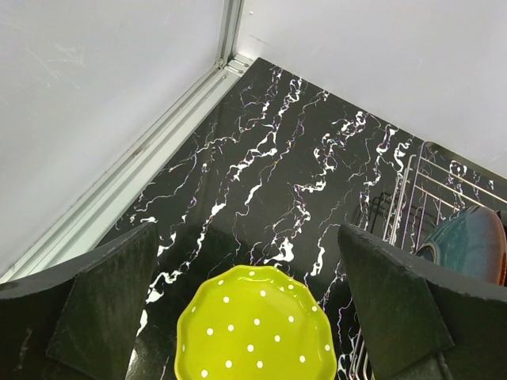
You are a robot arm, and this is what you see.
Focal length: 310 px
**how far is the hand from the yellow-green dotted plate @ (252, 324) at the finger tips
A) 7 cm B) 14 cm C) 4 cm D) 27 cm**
D)

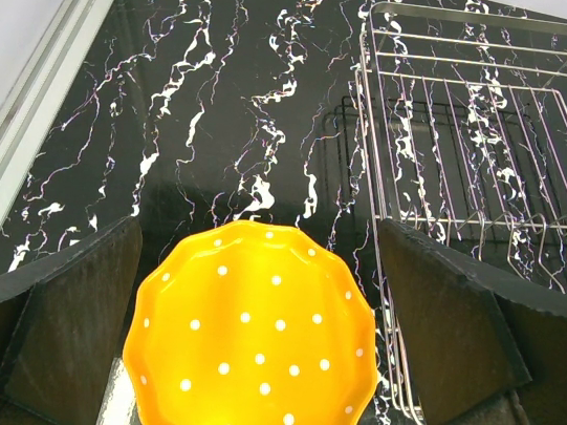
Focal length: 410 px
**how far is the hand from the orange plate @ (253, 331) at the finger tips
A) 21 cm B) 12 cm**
A)

